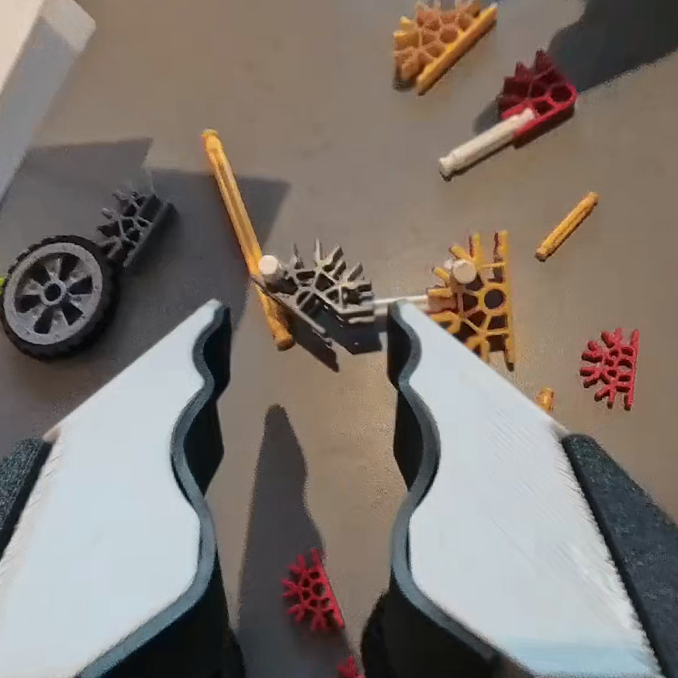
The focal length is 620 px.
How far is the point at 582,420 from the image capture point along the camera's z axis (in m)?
0.18

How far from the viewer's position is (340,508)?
184 millimetres

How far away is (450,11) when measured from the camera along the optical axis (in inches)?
9.15

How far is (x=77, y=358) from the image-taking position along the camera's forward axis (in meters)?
0.22

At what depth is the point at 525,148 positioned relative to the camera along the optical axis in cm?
21.1

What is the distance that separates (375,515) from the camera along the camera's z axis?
182 mm

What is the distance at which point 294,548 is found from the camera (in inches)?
7.19

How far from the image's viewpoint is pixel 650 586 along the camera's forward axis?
2.78 inches
